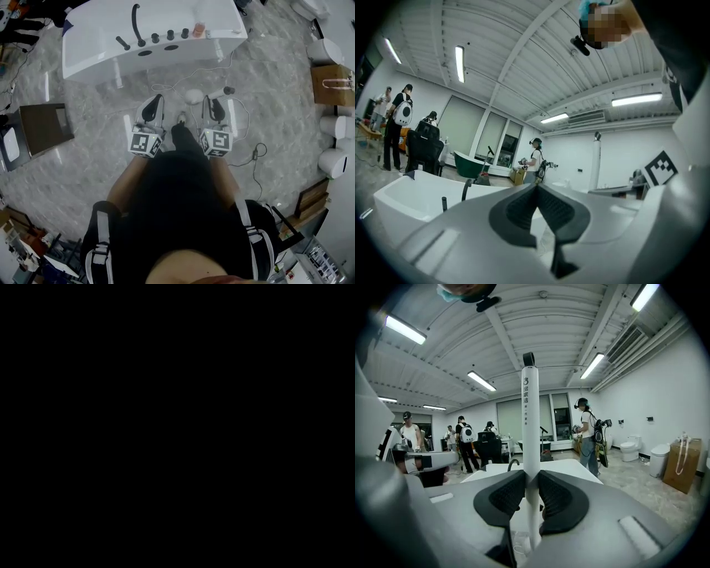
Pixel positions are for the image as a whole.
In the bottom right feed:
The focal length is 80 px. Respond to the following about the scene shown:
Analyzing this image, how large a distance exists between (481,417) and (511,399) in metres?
1.778

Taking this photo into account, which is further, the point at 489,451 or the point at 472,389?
the point at 472,389

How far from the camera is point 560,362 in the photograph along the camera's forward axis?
6.417 ft

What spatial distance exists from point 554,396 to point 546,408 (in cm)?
68.2

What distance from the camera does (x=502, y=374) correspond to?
7.246 feet

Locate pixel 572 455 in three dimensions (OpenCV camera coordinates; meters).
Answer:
(1.387, 0.955, 2.667)

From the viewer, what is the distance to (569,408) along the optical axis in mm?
3389

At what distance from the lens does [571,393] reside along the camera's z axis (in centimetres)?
327.9

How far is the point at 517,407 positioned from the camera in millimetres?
3688

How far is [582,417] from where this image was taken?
127.3cm

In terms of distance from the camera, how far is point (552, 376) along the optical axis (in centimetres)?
262.7

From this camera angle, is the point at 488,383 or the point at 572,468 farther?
the point at 488,383

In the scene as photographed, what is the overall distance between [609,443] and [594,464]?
1.970 meters

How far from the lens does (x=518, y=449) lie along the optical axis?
141.43 inches

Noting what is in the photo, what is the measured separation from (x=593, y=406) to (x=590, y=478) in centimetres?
356.1

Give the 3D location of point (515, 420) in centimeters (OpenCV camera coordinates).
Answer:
(-79.1, -30.6, 370.2)
